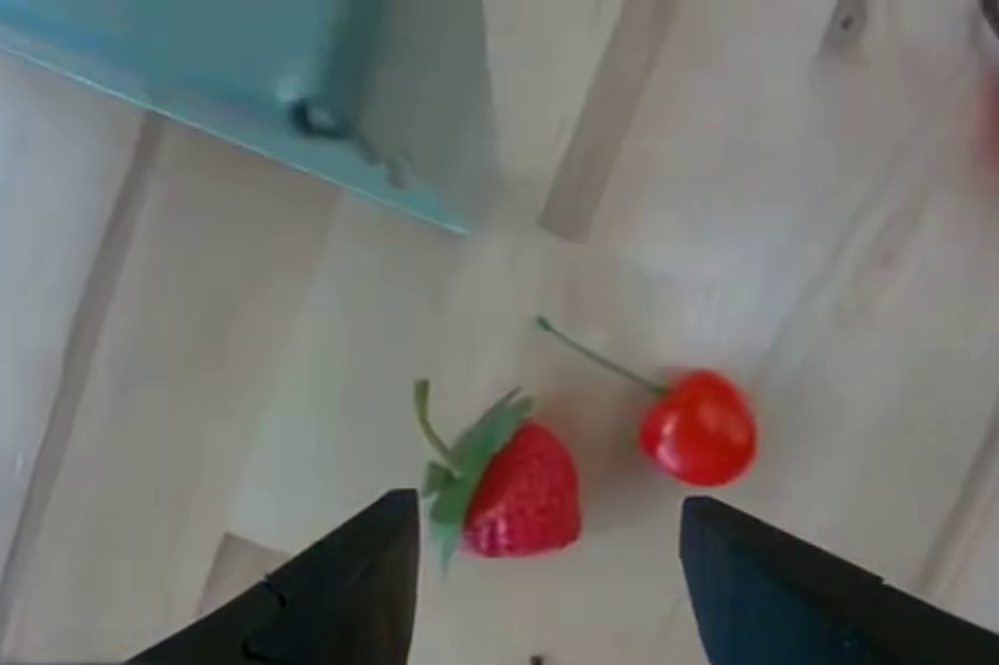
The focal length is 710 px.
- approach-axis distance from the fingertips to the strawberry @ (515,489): 3 cm
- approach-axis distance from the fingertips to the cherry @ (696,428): 4 cm
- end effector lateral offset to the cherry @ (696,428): right: 3 cm
